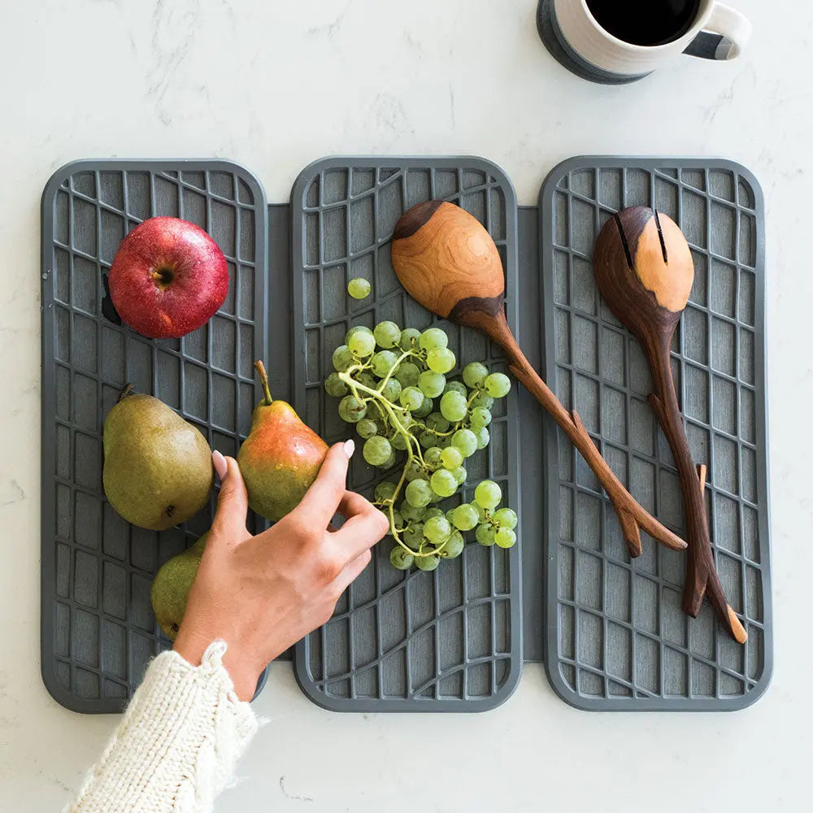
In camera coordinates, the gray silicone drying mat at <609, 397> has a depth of seventy-five centimetres.
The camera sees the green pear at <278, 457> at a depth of sixty-seven centimetres.
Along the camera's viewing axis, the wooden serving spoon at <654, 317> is seventy-three centimetres out.
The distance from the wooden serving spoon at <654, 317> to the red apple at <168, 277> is thirty centimetres.
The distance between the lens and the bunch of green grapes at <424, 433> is seventy-two centimetres.
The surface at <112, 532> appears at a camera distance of seventy-three centimetres.
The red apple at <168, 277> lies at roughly sixty-nine centimetres from the camera.
